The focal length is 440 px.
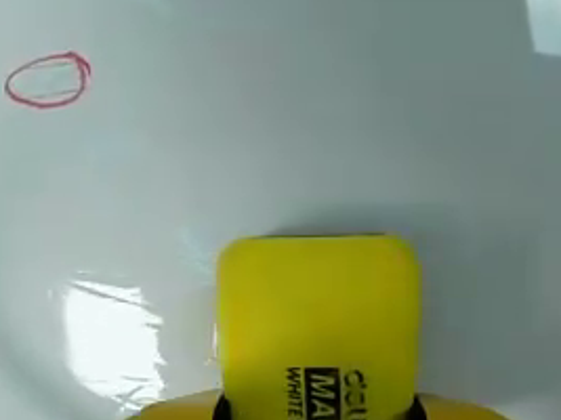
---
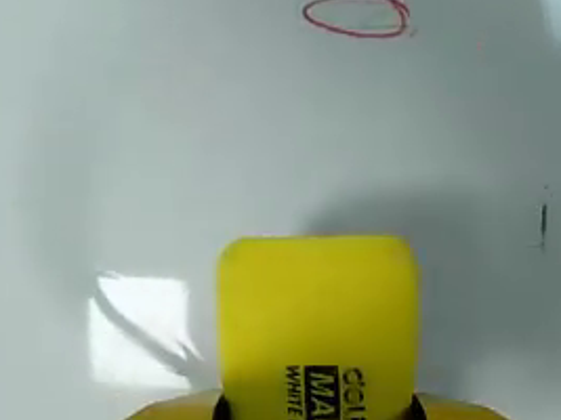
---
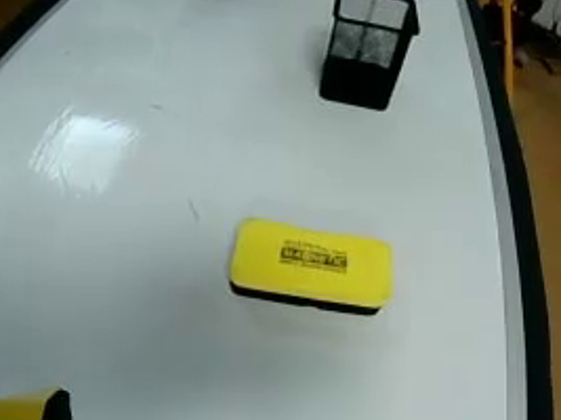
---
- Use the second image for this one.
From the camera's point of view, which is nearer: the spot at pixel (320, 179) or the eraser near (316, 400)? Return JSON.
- {"result": "eraser near (316, 400)"}
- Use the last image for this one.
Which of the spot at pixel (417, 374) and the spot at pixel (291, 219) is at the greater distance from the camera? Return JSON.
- {"result": "spot at pixel (291, 219)"}
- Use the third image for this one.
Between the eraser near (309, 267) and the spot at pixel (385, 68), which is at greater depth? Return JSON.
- {"result": "spot at pixel (385, 68)"}
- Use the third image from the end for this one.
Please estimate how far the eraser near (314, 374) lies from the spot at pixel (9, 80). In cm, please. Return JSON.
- {"result_cm": 15.8}
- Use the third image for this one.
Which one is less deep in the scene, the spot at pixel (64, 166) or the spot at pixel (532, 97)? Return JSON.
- {"result": "spot at pixel (64, 166)"}
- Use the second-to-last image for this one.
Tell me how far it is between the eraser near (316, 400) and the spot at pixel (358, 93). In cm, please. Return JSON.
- {"result_cm": 11.4}
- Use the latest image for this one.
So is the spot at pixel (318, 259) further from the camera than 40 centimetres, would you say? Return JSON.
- {"result": false}
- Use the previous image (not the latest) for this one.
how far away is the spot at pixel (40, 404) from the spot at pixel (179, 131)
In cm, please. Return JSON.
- {"result_cm": 14.2}
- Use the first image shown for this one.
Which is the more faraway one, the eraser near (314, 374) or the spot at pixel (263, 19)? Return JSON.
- {"result": "spot at pixel (263, 19)"}
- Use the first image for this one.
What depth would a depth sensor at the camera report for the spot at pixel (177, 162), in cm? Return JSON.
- {"result_cm": 13.7}
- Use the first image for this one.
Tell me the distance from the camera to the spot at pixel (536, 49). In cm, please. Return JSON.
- {"result_cm": 12.7}
